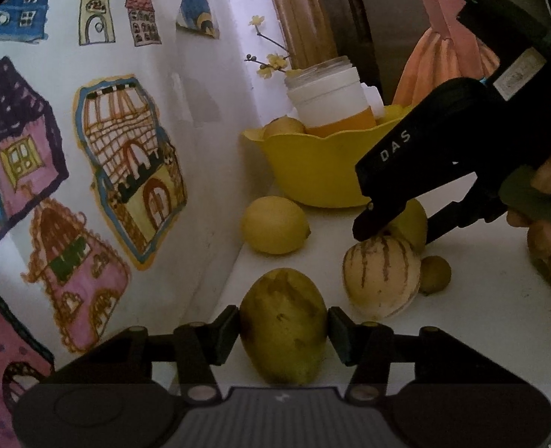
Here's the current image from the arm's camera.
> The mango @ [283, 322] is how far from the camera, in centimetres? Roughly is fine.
13 centimetres
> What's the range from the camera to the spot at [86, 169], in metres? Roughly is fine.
0.10 metres
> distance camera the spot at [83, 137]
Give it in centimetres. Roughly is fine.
10 centimetres
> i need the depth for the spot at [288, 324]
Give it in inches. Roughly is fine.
5 inches
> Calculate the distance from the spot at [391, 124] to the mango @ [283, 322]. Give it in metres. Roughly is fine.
0.19 metres
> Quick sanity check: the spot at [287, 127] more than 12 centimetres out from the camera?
yes
